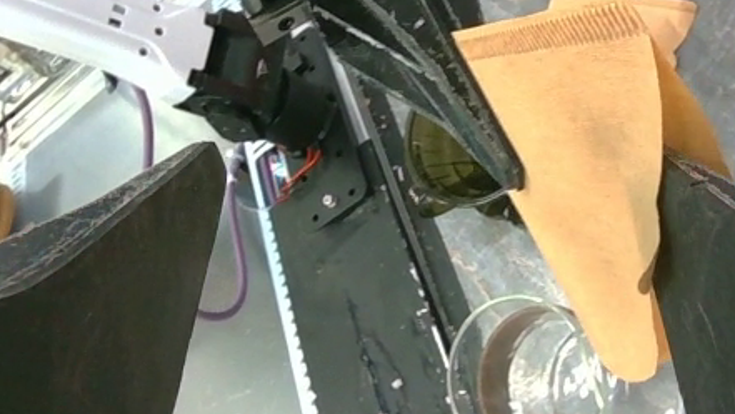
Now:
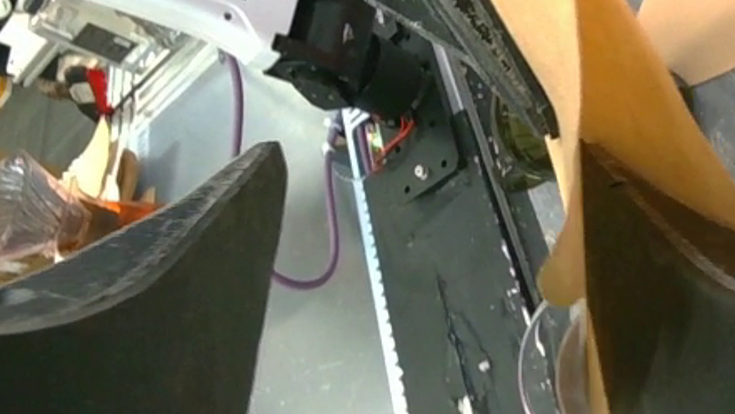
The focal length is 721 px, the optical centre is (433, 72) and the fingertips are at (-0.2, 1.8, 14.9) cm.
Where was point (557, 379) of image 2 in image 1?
[478, 388]
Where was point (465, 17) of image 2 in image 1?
[461, 99]
